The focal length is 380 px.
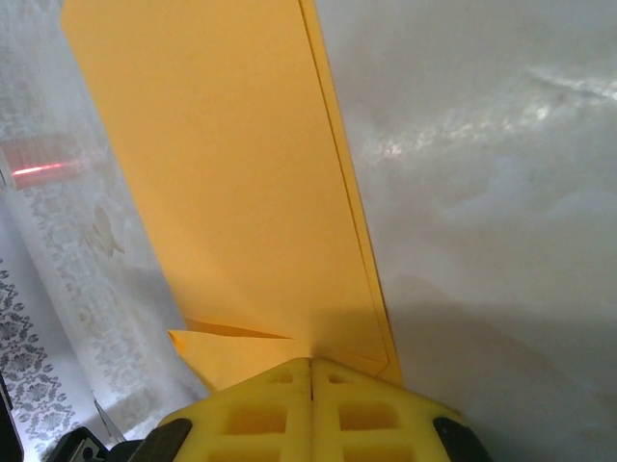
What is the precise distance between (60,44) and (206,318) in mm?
121

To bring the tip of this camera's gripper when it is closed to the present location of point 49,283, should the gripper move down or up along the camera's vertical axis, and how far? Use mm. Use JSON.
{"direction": "down", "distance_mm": 35}

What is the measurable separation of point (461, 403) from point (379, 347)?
0.017 m

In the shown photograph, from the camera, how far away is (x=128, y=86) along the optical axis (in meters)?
0.112

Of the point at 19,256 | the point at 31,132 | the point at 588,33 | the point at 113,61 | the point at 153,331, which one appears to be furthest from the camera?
the point at 19,256

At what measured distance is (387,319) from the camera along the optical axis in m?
0.069

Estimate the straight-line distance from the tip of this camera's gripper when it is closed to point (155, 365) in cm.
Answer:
16.3

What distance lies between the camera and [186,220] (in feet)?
0.380

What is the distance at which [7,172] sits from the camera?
433 mm

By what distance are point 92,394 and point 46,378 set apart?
8.2 centimetres

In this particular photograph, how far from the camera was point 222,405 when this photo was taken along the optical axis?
68 mm

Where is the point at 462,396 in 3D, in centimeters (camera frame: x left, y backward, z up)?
(-2.6, -6.3, -2.7)

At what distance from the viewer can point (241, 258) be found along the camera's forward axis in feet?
0.326

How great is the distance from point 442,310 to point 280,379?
0.126 feet

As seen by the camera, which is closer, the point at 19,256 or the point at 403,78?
the point at 403,78

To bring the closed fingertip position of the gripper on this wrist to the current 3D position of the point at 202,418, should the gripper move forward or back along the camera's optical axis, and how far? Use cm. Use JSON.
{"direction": "back", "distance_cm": 2.9}

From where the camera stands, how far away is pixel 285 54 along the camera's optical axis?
2.52 inches

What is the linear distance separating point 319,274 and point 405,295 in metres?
0.020

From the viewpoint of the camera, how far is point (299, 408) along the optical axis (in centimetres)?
6.7

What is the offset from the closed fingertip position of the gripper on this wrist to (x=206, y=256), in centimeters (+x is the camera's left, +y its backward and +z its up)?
(3.1, -2.1, 2.9)

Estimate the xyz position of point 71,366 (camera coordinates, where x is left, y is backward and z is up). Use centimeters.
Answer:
(42.1, -66.7, -23.3)

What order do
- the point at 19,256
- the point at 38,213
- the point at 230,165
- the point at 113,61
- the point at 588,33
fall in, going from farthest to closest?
1. the point at 19,256
2. the point at 38,213
3. the point at 113,61
4. the point at 230,165
5. the point at 588,33

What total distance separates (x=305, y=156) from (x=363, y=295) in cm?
2.8

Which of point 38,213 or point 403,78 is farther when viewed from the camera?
point 38,213

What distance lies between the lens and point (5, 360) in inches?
24.10

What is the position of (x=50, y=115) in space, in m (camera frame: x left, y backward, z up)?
(0.135, -0.196, 0.063)

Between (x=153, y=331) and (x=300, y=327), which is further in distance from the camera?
(x=153, y=331)
